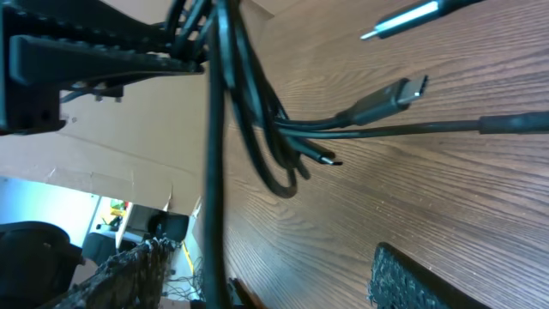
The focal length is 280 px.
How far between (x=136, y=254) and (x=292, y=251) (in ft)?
1.511

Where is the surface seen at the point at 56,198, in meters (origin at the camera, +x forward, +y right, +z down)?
(3.339, -2.619, 0.553)

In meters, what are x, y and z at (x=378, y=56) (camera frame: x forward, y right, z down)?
(0.472, 0.181, -0.165)

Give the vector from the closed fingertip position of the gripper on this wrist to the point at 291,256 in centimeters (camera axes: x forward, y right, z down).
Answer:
(41.3, 3.5, 15.3)

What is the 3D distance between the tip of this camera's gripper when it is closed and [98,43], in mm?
128

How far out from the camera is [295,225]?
1.713ft

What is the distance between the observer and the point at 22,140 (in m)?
0.741

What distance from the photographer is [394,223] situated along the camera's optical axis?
0.358 metres

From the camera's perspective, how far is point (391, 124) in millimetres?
409

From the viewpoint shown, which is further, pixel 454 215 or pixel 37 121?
pixel 454 215

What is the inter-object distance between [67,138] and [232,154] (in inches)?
18.63

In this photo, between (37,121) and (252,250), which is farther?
(252,250)

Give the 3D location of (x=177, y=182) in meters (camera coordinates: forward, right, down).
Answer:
(0.954, -0.327, 0.101)

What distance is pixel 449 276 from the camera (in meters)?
0.288

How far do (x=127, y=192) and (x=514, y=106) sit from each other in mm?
947

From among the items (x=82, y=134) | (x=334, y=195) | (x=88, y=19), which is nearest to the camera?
(x=88, y=19)

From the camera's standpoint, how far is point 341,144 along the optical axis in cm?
48.4

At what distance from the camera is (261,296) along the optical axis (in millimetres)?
546

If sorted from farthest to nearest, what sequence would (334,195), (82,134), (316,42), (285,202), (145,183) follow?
(145,183)
(82,134)
(316,42)
(285,202)
(334,195)

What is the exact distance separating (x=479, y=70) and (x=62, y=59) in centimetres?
39.8

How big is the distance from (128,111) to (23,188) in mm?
3423

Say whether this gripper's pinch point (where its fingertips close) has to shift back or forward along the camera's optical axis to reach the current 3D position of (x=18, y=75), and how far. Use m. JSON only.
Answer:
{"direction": "forward", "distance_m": 0.023}

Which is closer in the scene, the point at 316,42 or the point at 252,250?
the point at 252,250

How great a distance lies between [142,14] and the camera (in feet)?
2.718

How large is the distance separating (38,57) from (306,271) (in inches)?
17.60

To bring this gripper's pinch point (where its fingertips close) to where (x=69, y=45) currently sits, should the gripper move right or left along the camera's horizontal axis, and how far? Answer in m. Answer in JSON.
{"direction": "left", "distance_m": 0.090}

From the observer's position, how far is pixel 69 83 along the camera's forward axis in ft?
0.426
